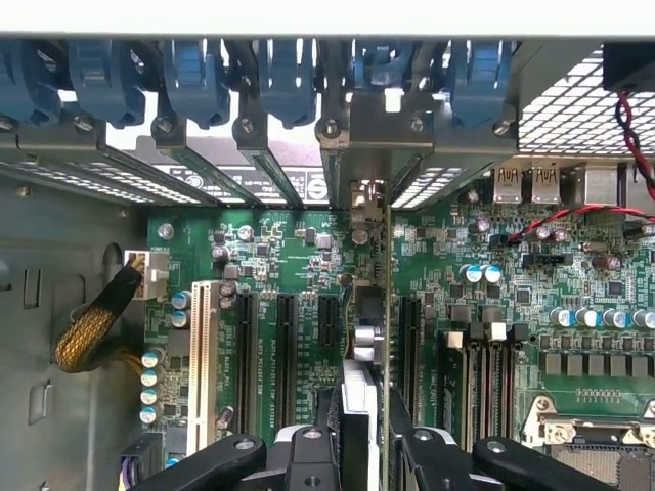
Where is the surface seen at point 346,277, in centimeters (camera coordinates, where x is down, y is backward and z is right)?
(1.4, -20.6, 1.0)

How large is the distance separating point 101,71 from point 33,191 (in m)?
0.083

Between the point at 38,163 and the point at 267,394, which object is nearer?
the point at 38,163

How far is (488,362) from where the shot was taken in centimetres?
19.9

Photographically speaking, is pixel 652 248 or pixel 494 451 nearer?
pixel 494 451

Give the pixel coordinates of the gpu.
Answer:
(358, 393)

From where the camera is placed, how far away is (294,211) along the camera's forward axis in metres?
0.208

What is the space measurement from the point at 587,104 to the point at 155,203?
0.179m

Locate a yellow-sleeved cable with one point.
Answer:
(97,327)

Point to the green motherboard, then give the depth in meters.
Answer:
(288,247), 0.208 meters

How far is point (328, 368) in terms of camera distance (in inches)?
8.09

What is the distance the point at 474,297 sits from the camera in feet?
0.669

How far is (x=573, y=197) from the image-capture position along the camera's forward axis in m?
0.185

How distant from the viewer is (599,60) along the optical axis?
9.4cm

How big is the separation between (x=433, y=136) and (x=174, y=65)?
0.060 metres

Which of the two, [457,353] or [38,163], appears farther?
[457,353]

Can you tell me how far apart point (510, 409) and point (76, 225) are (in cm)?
21.8

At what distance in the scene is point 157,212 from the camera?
20.9 cm

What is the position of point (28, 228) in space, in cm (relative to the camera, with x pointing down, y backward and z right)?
(-0.8, -14.0, -10.5)

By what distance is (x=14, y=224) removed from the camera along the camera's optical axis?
0.134 metres
